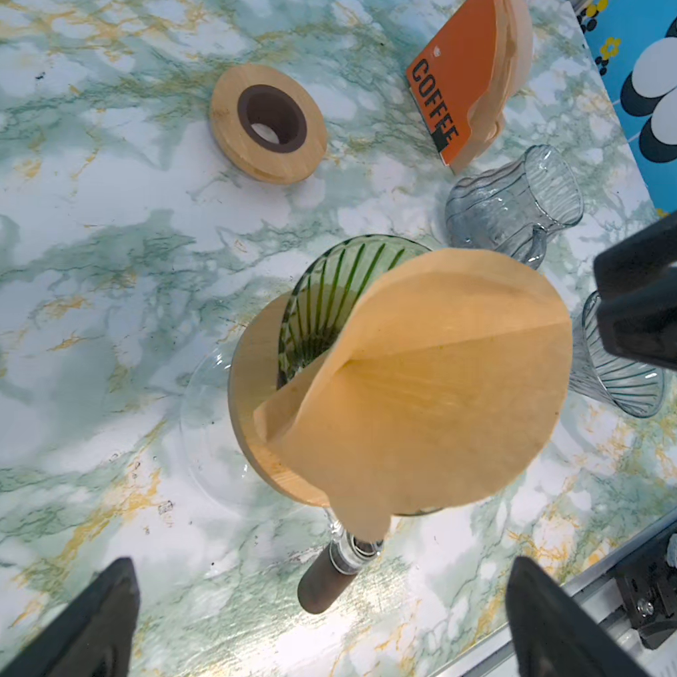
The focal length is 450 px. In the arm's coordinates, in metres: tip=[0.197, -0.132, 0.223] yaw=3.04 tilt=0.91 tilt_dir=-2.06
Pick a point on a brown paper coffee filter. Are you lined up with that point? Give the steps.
Brown paper coffee filter: at (463, 400)
Going straight down, the gripper lands at: (160, 530)
Offset right in the image ≈ 0.083 m
Offset up in the image ≈ 0.050 m
Image right, in the arm's axes = (cos(yaw), sin(yaw)) = (cos(3.04), sin(3.04)) = (-0.995, 0.101)
Image up, in the arm's axes = (-sin(yaw), cos(yaw)) = (-0.101, -0.995)
Move = offset right · image right + offset up · image up = 0.083 · (-0.995, 0.101) + 0.050 · (-0.101, -0.995) = (-0.088, -0.041) m
New position = tip + move = (0.197, -0.132) + (-0.088, -0.041) = (0.109, -0.173) m
Length of the move = √((-0.088)² + (-0.041)²) = 0.097 m
Lined up (within 0.02 m)? 0.097 ≥ 0.02, so no
